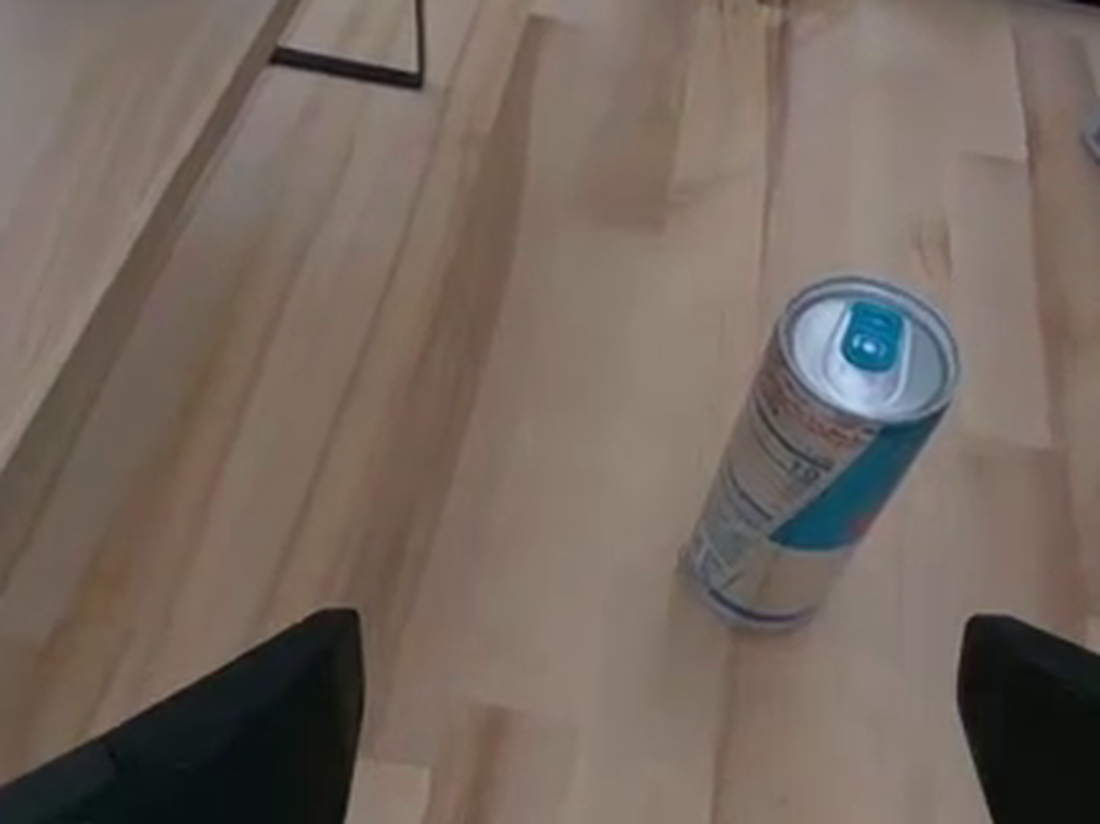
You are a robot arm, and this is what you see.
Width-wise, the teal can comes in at 5.0 cm.
